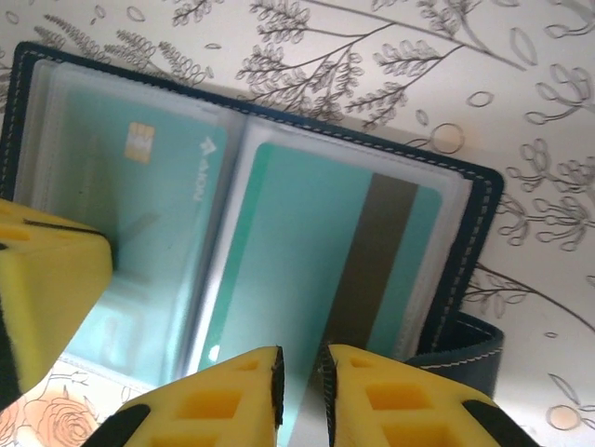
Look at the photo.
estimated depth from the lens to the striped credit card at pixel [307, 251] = 107 millimeters.
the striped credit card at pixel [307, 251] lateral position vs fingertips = Right by 1 millimeter.
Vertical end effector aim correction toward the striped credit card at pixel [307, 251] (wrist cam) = Up.
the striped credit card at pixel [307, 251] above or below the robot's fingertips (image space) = Above.
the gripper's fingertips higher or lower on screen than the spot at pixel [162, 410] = Higher.
